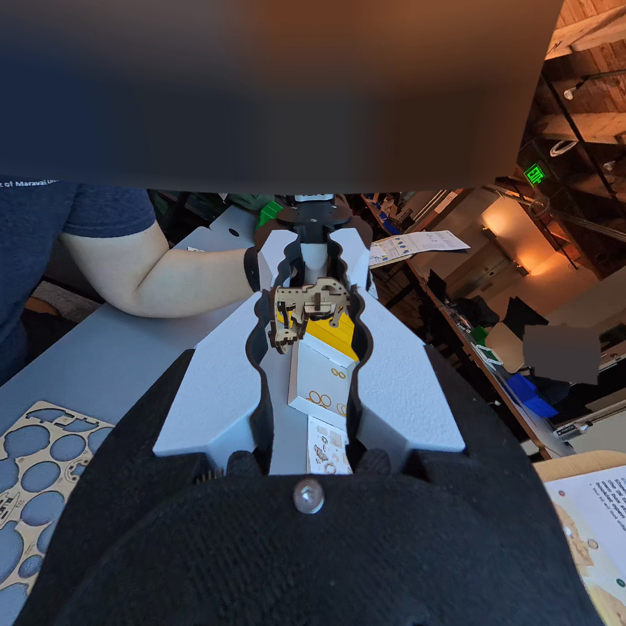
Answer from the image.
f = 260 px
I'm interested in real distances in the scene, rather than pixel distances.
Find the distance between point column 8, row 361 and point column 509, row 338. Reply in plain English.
Point column 8, row 361 and point column 509, row 338 sit about 2.40 meters from each other.

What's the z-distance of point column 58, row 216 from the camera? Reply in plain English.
Relative to the camera, point column 58, row 216 sits at a depth of 0.26 meters.

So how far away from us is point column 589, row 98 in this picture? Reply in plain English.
From where the picture was taken, point column 589, row 98 is about 3.32 meters away.

